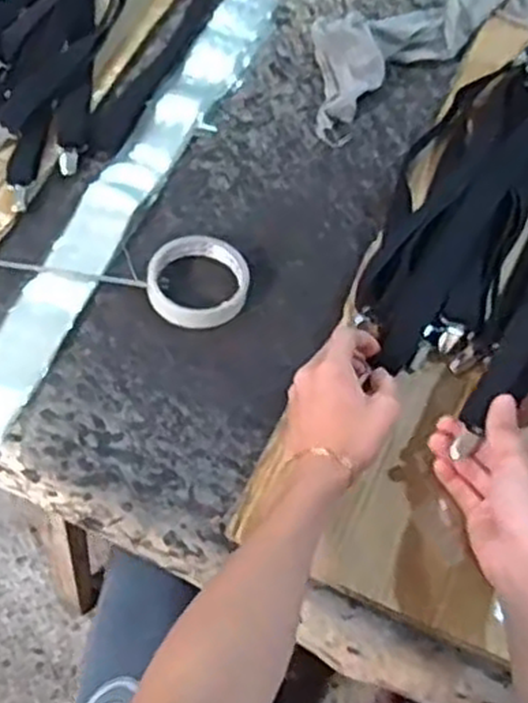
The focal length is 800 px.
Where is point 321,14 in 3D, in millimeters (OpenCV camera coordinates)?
(55, -370, 974)

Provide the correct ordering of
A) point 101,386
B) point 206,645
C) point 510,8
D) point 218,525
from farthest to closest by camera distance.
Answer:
point 510,8 > point 101,386 > point 218,525 > point 206,645

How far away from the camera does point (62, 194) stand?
78.7 centimetres

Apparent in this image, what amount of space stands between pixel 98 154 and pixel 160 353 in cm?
24.2

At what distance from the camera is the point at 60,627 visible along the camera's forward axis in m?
1.310

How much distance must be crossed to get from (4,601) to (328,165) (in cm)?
94.7

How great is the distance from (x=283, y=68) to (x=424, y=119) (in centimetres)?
16.0

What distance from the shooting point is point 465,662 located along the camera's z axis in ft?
1.873

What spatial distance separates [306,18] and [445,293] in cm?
43.4

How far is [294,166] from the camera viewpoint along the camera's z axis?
83.9 centimetres

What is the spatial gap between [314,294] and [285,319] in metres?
0.036

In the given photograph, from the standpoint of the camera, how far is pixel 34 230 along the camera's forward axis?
75.9 centimetres

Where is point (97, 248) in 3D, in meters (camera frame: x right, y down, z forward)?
(-0.158, -0.094, 0.750)

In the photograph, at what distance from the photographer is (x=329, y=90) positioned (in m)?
0.899

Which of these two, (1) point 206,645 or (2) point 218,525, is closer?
(1) point 206,645

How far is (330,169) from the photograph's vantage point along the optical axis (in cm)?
84.0

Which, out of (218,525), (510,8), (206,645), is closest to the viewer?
(206,645)

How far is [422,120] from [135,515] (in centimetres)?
52.4

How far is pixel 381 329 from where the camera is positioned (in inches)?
27.39

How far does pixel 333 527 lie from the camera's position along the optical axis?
1.980 feet

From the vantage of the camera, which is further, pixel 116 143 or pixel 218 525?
pixel 116 143

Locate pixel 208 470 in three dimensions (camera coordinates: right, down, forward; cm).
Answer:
(-4.6, 9.7, 63.8)
